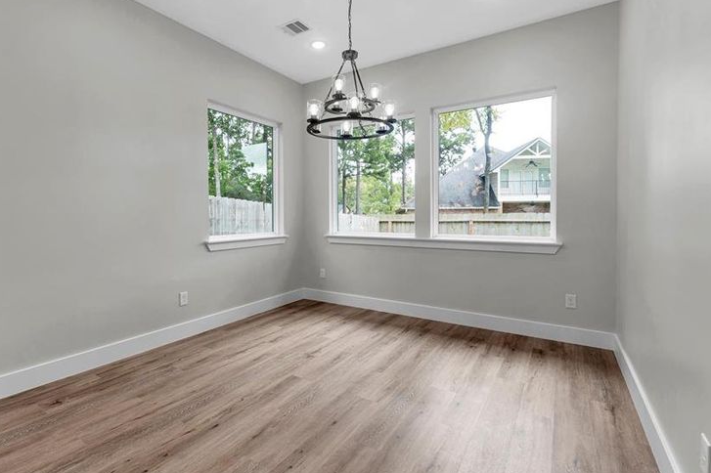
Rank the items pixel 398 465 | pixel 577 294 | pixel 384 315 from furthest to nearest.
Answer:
pixel 384 315
pixel 577 294
pixel 398 465

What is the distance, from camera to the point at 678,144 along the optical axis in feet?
5.63

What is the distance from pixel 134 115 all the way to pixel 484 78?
3324 mm

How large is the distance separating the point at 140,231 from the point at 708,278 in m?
3.46

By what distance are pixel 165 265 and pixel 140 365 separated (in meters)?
0.86

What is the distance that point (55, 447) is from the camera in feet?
5.92

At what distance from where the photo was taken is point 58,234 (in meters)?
2.46

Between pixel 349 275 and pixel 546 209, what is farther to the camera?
pixel 349 275

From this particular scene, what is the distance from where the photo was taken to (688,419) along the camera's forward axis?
61.6 inches

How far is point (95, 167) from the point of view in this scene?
267 cm

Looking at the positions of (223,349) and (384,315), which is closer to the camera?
(223,349)

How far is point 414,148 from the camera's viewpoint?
167 inches

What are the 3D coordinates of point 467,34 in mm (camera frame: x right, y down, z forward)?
(1101, -2016, 3701)

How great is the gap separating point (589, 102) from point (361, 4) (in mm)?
2160

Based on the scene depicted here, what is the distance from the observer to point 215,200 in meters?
3.77

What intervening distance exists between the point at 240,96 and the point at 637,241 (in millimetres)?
3734

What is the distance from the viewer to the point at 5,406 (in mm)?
2136

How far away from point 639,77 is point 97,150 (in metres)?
3.80

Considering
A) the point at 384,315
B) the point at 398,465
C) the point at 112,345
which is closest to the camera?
the point at 398,465

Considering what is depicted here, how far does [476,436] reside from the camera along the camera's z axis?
207 centimetres

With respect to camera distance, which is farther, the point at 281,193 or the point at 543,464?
the point at 281,193

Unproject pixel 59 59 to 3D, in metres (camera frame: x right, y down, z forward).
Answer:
(-2.13, -1.27, 2.42)

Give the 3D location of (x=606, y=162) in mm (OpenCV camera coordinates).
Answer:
(2131, -639, 3323)
